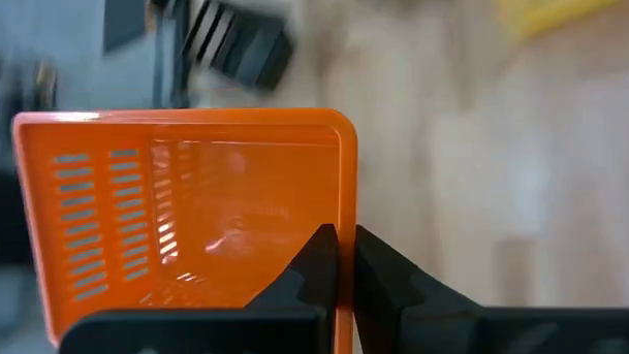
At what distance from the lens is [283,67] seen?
0.451 m

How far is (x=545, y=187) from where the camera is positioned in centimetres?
31.3

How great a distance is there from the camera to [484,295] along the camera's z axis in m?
0.322

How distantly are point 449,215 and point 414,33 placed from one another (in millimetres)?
209

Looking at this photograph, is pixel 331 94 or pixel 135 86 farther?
pixel 135 86

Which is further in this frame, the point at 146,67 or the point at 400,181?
the point at 146,67

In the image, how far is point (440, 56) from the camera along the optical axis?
0.369m

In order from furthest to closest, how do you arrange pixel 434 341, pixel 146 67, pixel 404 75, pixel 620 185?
pixel 146 67, pixel 404 75, pixel 620 185, pixel 434 341

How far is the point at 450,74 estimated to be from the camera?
36.1cm

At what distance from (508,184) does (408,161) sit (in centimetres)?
9.9

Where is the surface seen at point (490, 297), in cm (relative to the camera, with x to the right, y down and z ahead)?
(16.9, 11.7, 32.0)

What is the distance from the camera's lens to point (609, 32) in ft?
1.008

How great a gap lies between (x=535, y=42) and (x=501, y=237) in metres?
0.196

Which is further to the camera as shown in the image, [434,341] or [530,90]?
[530,90]

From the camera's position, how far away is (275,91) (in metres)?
0.454

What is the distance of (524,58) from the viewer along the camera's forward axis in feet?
1.095

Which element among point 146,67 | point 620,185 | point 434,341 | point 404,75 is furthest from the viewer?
point 146,67

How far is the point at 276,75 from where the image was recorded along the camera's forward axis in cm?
44.9

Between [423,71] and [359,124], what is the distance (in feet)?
0.299

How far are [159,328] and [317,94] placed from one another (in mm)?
411

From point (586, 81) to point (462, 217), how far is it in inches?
6.61

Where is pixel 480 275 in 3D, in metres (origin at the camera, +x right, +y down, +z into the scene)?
(0.163, 0.096, 0.326)

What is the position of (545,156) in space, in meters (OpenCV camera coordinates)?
(0.219, -0.020, 0.316)
